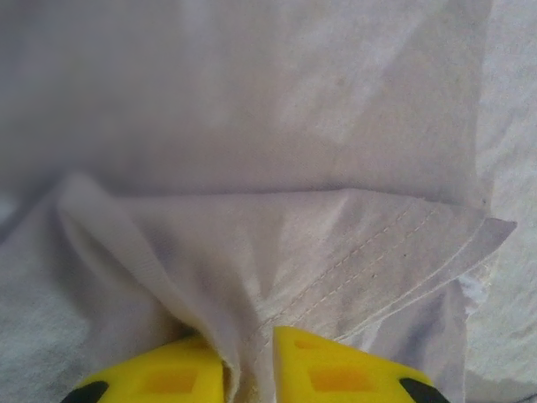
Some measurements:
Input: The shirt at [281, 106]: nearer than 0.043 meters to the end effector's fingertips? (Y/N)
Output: N
